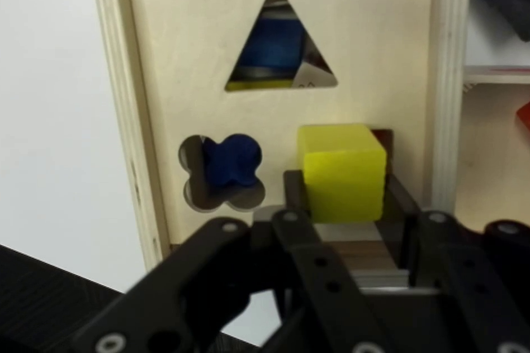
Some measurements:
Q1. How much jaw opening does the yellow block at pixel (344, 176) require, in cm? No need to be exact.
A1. 3 cm

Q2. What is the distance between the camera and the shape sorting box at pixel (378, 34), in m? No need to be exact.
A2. 0.16 m

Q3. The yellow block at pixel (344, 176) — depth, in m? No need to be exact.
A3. 0.16 m

